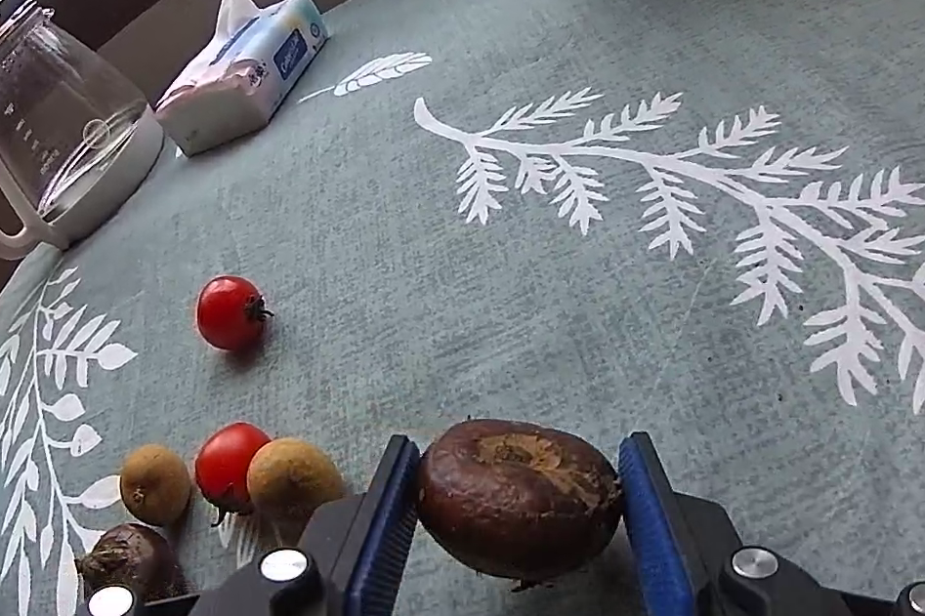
The estimated depth of the red cherry tomato near 229,315 from the camera is 21 centimeters.
The span of the dark brown wrinkled fruit near 516,500 from edge to edge is 4 centimeters.
The dark brown wrinkled fruit near 516,500 appears at a camera distance of 10 centimeters.
